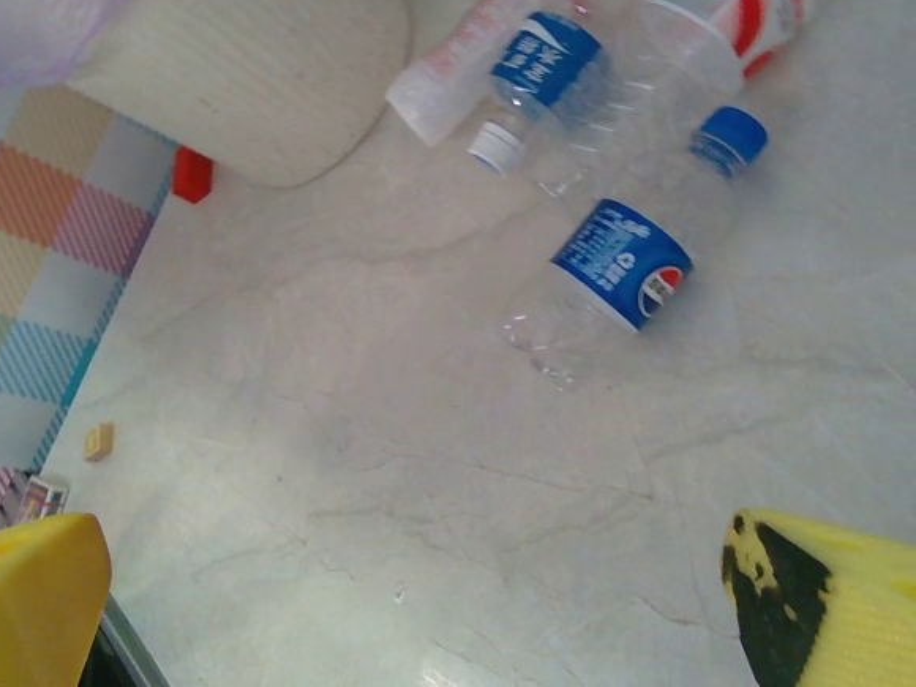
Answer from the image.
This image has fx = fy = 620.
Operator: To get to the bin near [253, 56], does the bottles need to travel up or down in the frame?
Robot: up
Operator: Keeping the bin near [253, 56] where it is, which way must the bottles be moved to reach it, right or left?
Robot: left
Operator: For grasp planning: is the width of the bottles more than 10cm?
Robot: nope
